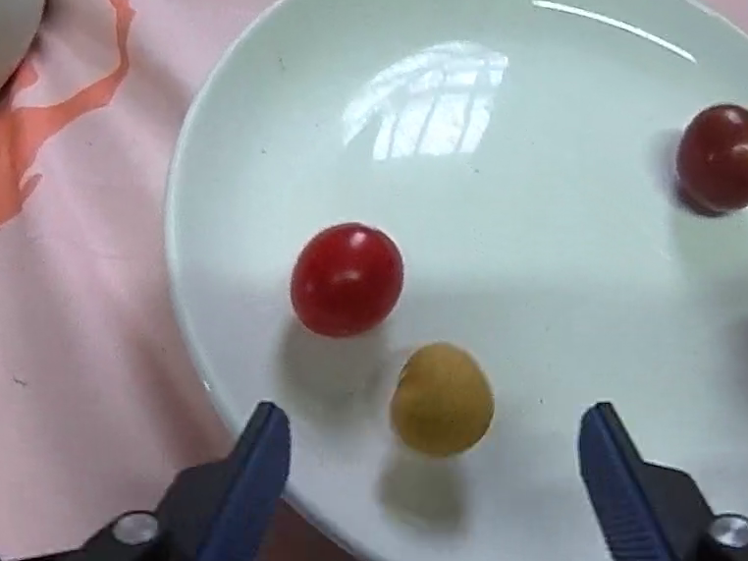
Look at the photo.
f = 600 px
Sliding the yellow fruit seen at 440,398 over to the white plate seen at 531,47 would move it in the image in this vertical direction: up.
Compared with the yellow fruit seen at 440,398, the white plate seen at 531,47 is, in distance from the camera, farther.
